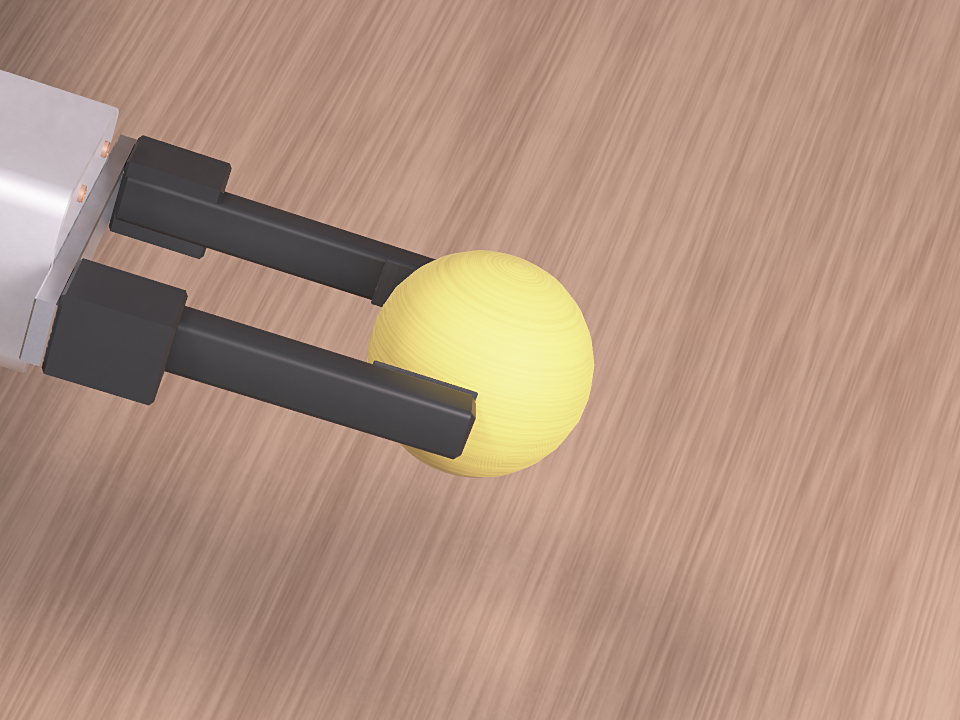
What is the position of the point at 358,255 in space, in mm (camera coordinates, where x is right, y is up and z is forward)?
(-37, 32, 558)

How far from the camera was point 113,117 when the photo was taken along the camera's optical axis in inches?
20.81

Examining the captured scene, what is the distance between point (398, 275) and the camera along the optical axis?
1.837 feet

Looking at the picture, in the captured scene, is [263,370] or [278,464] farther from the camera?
[278,464]

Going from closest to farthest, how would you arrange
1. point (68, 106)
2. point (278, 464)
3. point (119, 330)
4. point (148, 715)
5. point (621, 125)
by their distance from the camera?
point (119, 330)
point (68, 106)
point (148, 715)
point (278, 464)
point (621, 125)

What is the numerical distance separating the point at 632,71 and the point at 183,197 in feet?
1.443

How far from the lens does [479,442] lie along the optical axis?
1.679 ft

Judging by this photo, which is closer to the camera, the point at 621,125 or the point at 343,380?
the point at 343,380

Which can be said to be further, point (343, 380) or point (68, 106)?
point (68, 106)

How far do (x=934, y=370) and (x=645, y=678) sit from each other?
0.207 meters

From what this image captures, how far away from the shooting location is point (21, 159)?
0.483 meters

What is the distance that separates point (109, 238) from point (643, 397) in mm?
274

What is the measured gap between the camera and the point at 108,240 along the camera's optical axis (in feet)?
2.942

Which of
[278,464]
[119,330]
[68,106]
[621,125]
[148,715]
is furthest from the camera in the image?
[621,125]

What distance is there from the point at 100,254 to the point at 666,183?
28.2 cm

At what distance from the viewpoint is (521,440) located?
51.4cm

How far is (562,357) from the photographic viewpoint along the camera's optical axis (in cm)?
51.3

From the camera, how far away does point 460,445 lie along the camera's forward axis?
1.624 ft

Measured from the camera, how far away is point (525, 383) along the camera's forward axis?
506mm

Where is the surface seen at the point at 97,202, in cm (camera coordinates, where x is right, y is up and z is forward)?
(-10.9, 4.5, 52.0)

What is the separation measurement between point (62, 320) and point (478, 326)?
113 mm

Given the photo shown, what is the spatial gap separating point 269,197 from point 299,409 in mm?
433

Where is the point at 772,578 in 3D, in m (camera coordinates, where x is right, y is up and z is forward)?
(0.129, -0.096, 0.805)
